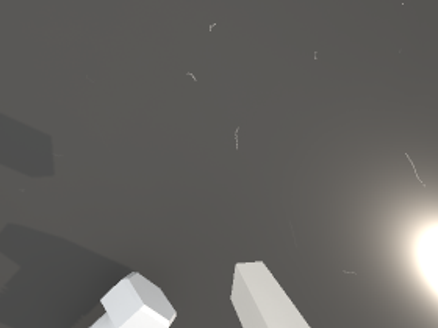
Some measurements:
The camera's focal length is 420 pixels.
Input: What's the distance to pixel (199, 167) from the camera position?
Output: Roughly 15.4 centimeters.
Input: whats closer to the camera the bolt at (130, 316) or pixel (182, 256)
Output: The bolt at (130, 316).
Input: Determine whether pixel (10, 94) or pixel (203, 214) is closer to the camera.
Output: Pixel (10, 94).
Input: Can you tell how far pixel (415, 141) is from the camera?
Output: Roughly 18.4 centimeters.
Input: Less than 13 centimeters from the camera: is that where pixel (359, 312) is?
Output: No.
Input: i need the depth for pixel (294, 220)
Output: Roughly 17.4 centimeters.
